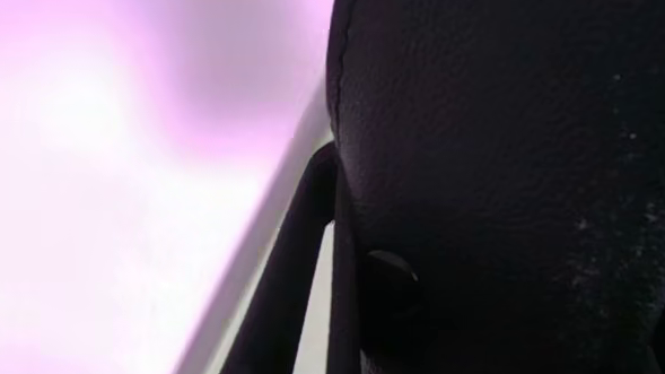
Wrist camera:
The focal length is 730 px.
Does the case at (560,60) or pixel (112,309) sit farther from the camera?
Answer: pixel (112,309)
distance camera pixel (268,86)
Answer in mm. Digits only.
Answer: 280
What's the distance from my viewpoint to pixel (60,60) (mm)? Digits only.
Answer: 264
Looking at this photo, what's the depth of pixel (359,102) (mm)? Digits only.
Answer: 82
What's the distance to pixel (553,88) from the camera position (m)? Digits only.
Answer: 0.068
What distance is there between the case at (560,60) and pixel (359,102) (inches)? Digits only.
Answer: 0.9
